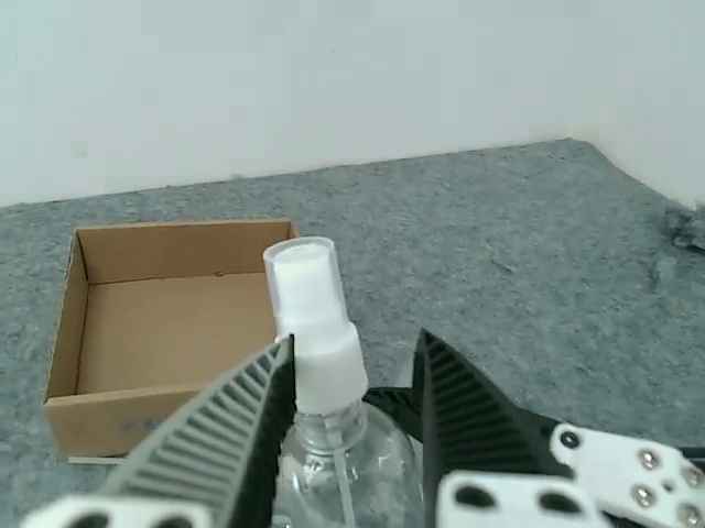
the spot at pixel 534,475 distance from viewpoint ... 8.1 cm
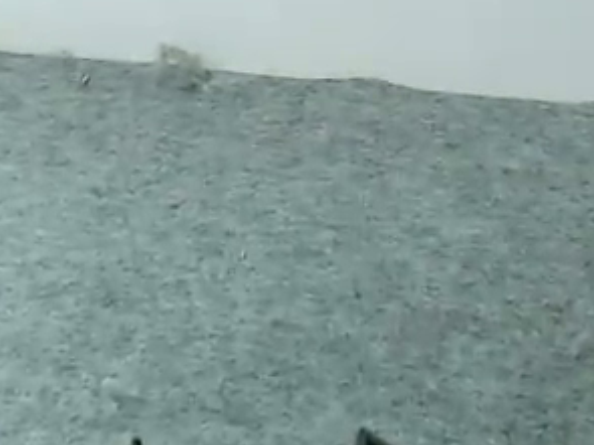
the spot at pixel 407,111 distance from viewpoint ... 54.0 cm
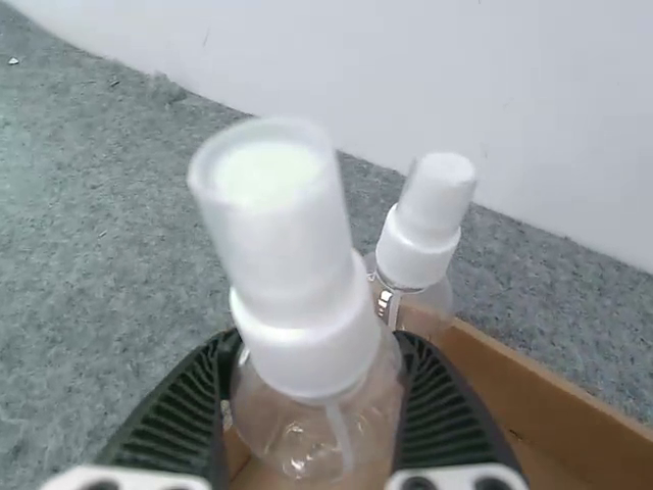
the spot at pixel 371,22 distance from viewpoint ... 28.9 cm
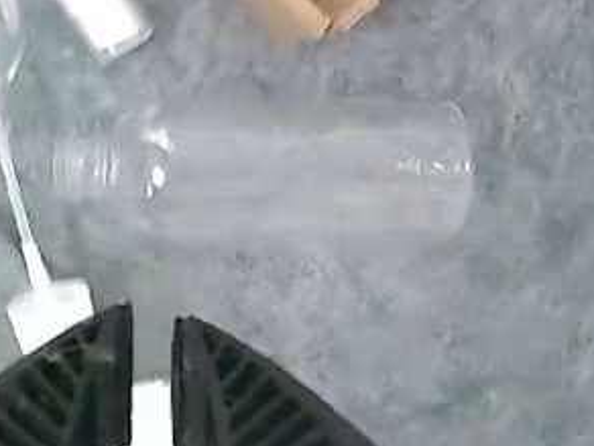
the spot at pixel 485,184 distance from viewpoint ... 29.1 cm
